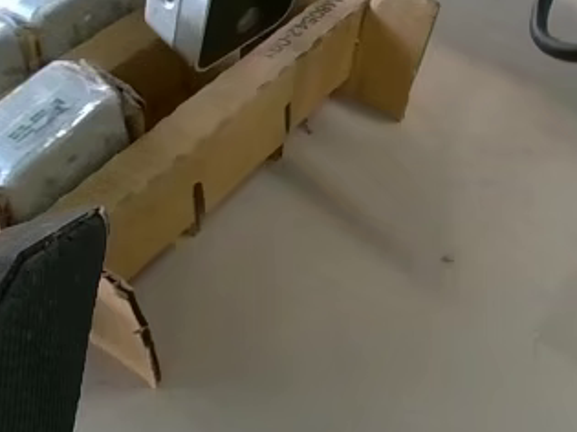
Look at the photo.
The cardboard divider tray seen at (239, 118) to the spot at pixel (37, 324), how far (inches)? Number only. 5.6
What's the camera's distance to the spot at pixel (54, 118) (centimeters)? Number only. 18.4
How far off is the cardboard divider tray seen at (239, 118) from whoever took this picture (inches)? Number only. 8.3
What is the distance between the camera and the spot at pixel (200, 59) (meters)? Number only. 0.195
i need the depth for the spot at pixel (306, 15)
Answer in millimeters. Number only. 244
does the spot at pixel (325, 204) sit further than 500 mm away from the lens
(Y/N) N
